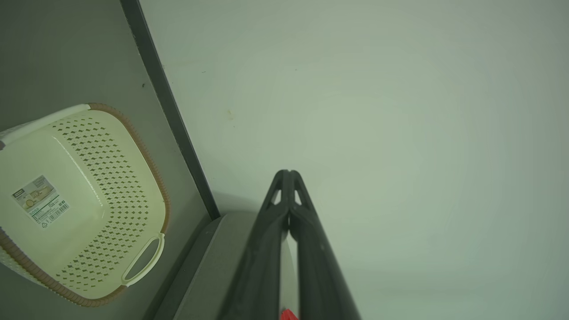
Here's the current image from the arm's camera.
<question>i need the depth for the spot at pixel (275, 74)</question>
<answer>about 556 mm</answer>
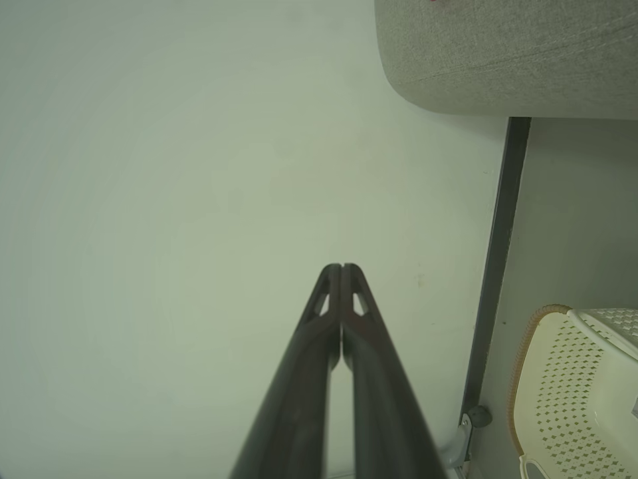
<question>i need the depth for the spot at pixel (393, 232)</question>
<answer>about 665 mm</answer>
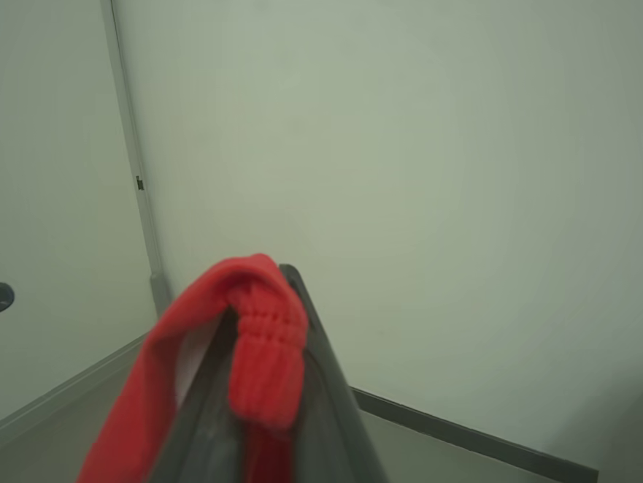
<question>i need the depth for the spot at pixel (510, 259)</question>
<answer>about 558 mm</answer>
